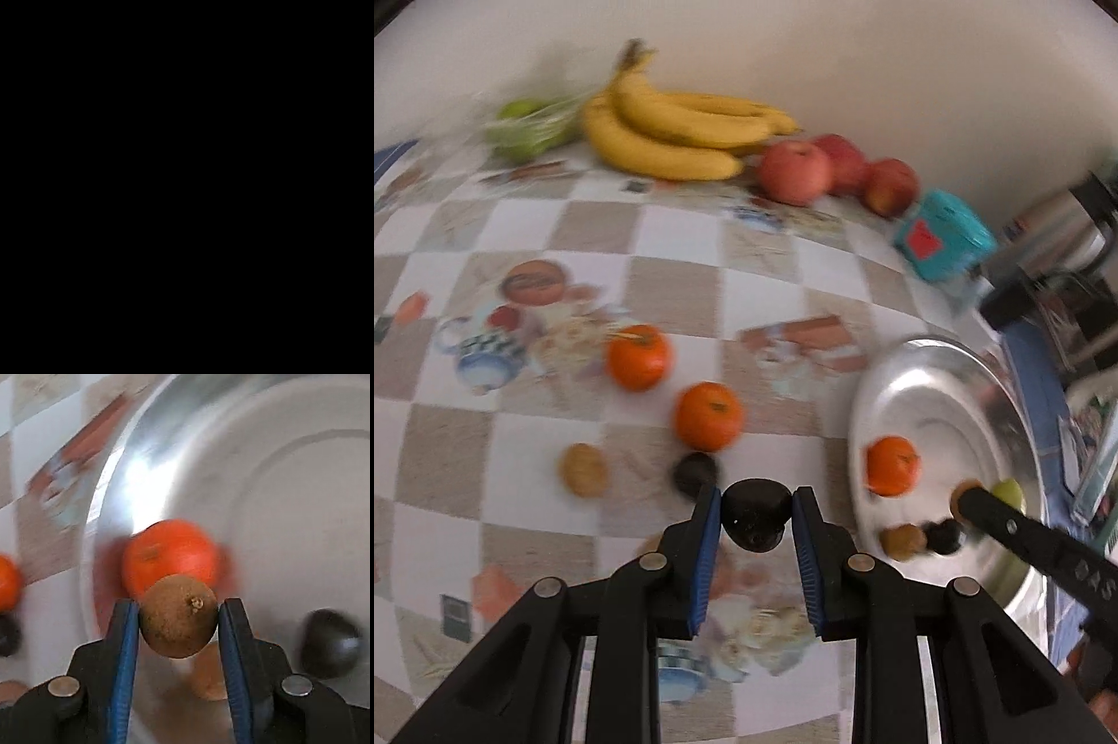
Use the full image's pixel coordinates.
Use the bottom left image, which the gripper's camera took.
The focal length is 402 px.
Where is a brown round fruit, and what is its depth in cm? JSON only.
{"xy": [176, 622], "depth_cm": 11.4}
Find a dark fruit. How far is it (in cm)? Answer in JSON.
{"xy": [330, 643], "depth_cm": 13.3}
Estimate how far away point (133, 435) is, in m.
0.19
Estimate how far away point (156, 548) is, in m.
0.16
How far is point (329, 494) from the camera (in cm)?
17.4
